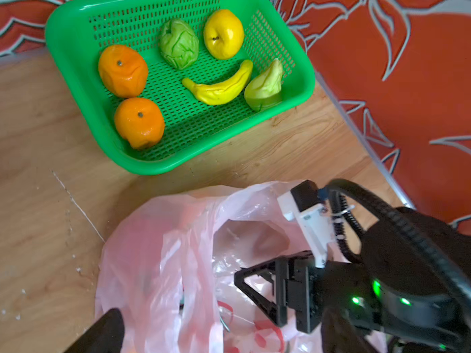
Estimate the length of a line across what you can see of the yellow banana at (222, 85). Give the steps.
Physical size: about 11.6 cm
Endpoints: (193, 94), (249, 77)
Size in pixels = sqrt((249 - 193)^2 + (94 - 77)^2) = 59 px
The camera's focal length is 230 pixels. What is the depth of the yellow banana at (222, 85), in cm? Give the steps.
Depth = focal length * physical size / size in pixels = 230 * 11.6 / 59 = 45.2 cm
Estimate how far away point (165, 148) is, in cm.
39.0
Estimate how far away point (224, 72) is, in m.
0.468
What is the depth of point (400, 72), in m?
0.479
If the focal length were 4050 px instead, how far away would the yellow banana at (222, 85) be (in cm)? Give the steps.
Depth = focal length * physical size / size in pixels = 4050 * 11.6 / 59 = 796.3 cm
